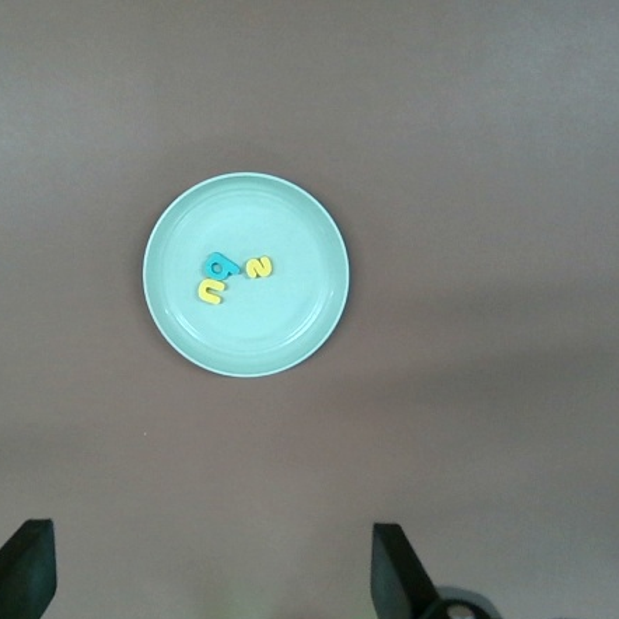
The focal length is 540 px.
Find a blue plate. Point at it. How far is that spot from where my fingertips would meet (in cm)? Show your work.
Where the fingertips would meet: at (218, 535), depth ≈ 16.4 cm
Blue plate: at (273, 321), depth ≈ 55.3 cm
Forward = object depth − fingertip depth = 55.3 − 16.4 = 38.9 cm
Right of the fingertips ≈ 3.1 cm
Down from the fingertips ≈ -7.7 cm
Straight-line distance = √(forward² + right² + down²) = √(38.9² + 3.1² + (-7.7)²) = 39.8 cm
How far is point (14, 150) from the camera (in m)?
0.514
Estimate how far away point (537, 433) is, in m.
0.591
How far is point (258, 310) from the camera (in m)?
0.550
